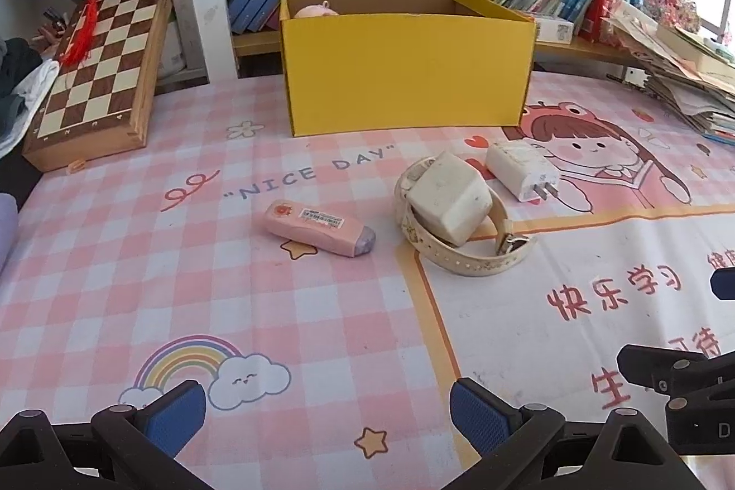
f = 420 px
1. Give the true size of the pink stick-shaped case at (318,235) along its longest axis. I need it in inches.
3.0 in.
2. checking depth order, the wooden chessboard at (102,77) or the white block at (450,206) nearer the camera?
The white block.
3. Which would the camera see as farther away: the open yellow box at (407,66) or the pink stick-shaped case at (318,235)?
The open yellow box.
4. Give the depth of the white charger plug at (522,171) relative to the camera. I need it in inches.
11.4 in.
5. Before I pick it up, is the pink stick-shaped case at (318,235) wider than 2 in? Write 1 for yes and 0 for no.
0
